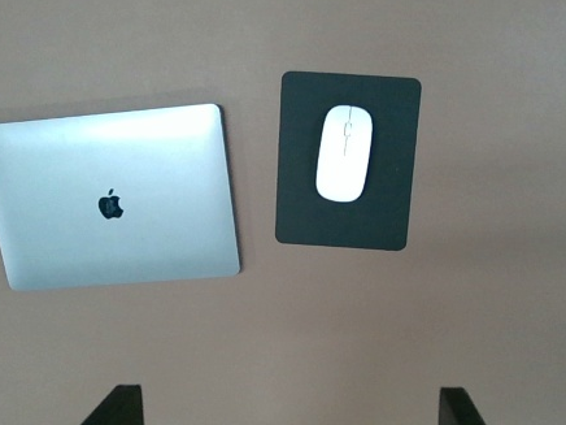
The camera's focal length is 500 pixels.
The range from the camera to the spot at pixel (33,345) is 70cm.
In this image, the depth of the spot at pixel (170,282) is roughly 66cm.
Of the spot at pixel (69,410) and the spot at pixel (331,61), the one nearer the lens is the spot at pixel (331,61).
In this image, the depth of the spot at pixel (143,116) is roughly 62cm.
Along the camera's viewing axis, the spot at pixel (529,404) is 65cm out.
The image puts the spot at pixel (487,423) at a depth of 66cm.
